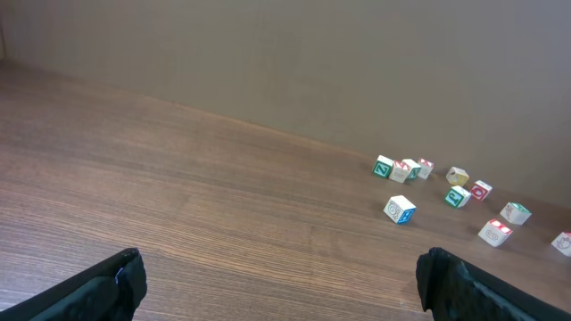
With respect to the fingers, the blue-lettered cube at pixel (x=399, y=209) is located on the right.
The blue-lettered cube at pixel (x=399, y=209) lies ahead of the gripper tips, along the gripper axis, by 11 inches.
